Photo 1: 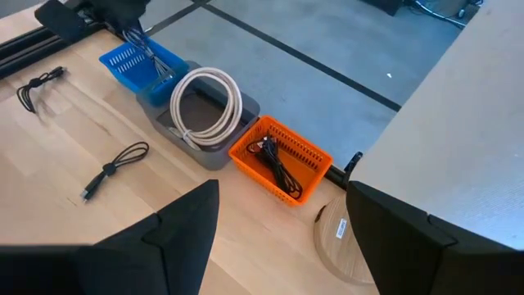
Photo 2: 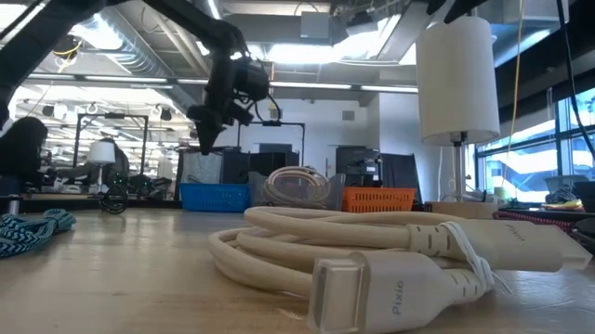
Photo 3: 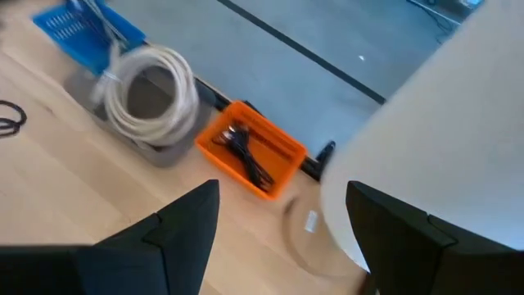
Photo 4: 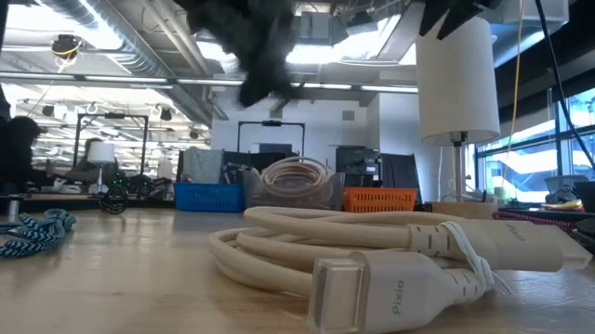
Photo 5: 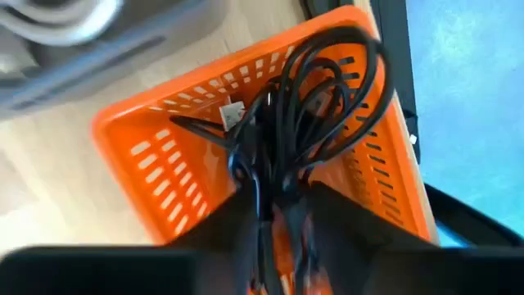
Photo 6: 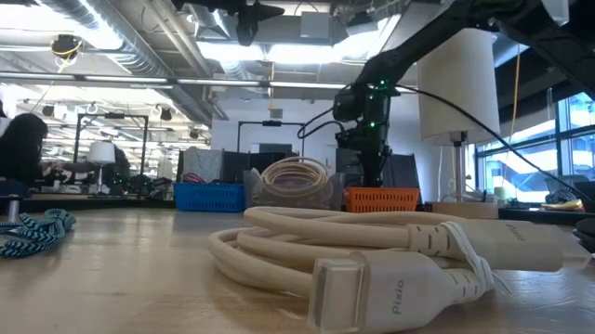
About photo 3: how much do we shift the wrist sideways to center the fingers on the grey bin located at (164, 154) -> 16.5 centimeters to the left
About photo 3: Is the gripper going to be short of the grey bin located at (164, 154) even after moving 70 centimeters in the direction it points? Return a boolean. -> False
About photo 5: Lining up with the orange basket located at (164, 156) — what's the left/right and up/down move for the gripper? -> 5.7 centimeters to the left, 0.6 centimeters up
